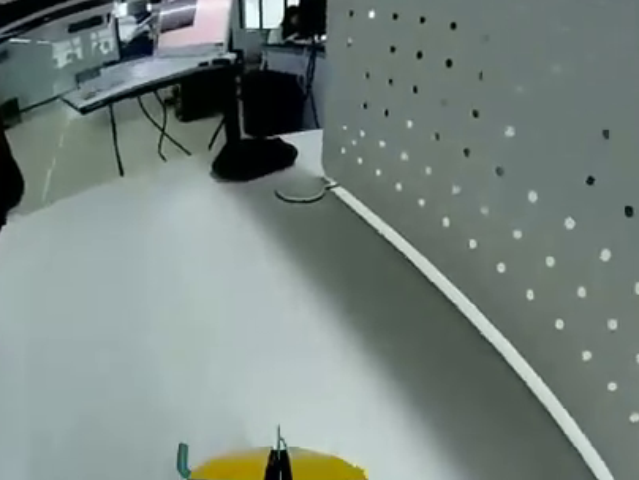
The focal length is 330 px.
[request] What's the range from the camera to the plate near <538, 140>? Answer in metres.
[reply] about 0.143 m
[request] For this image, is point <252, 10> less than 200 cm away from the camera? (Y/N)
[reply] N
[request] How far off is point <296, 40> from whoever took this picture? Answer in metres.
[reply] about 2.567 m
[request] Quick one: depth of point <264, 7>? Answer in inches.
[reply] about 138.6 in
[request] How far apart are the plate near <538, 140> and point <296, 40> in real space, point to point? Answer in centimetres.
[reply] about 297.7 cm
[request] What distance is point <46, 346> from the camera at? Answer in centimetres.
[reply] about 16.9 cm
